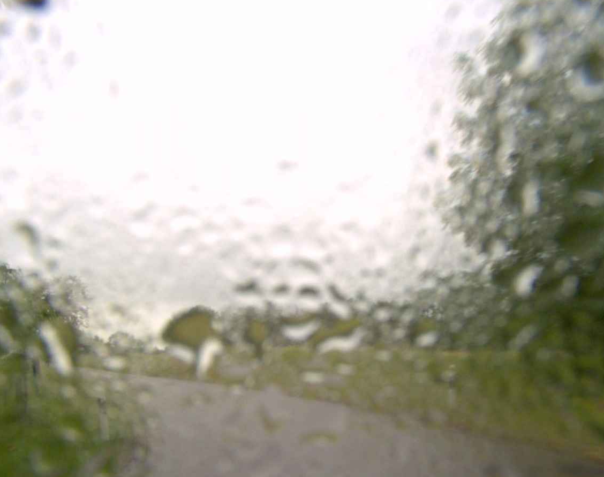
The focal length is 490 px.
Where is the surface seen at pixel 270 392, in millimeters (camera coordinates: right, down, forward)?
(-1243, 5778, 17605)

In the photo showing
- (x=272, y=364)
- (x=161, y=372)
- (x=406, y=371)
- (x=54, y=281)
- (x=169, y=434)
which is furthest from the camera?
(x=161, y=372)

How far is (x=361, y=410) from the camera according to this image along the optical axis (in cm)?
1193

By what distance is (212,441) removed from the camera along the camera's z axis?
8328mm

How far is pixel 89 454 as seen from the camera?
7369mm

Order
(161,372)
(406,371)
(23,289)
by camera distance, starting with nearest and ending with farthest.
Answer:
(23,289), (406,371), (161,372)

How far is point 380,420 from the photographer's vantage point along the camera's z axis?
10.3 metres

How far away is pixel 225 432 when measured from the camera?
363 inches

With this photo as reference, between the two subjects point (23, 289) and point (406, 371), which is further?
point (406, 371)

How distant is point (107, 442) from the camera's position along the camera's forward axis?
765 cm

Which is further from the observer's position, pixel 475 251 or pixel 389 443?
pixel 475 251

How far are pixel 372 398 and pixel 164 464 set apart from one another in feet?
22.0

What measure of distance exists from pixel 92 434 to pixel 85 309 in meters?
17.4

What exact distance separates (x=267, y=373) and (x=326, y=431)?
1042cm

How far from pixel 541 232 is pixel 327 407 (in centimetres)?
674

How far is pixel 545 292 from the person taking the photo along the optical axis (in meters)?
10.8

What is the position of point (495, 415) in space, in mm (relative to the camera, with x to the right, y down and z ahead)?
(3849, 3502, 9344)

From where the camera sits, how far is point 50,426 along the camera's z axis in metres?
7.98

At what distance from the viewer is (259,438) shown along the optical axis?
8564 millimetres

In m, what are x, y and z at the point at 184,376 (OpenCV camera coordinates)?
(-6.90, 7.90, 27.06)

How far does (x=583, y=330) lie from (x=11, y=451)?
13.4m

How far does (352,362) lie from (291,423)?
8.38 metres

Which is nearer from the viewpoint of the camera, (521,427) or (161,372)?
(521,427)
